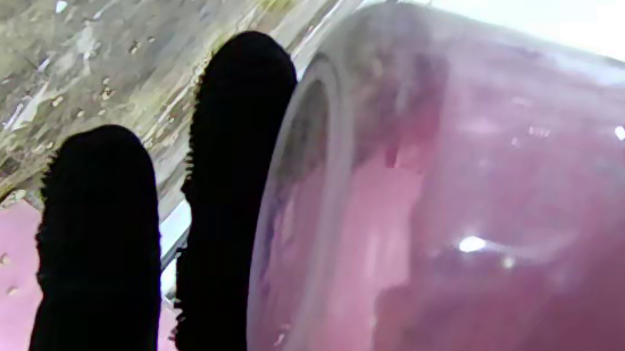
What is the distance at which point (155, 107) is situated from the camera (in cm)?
32.9

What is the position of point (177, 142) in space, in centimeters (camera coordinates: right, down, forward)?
(-8.2, -2.1, 40.6)

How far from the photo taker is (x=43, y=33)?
8.00 inches

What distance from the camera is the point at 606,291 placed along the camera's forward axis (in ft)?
0.230

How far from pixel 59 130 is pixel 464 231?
0.728 ft

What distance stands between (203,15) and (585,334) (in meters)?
0.261

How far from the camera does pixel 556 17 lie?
59.2 cm

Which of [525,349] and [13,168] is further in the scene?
[13,168]

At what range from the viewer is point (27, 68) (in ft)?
0.686

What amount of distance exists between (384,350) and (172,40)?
24.3cm

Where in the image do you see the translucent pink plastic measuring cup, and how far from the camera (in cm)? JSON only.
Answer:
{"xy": [530, 268], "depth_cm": 6.9}

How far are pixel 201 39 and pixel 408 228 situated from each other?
0.871 ft

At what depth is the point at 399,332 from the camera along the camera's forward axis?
0.071 metres

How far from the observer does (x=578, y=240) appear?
0.231 ft

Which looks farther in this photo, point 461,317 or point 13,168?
point 13,168

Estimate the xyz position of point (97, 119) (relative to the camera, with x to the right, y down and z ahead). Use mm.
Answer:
(-90, -24, 280)

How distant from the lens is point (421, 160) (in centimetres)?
7.1
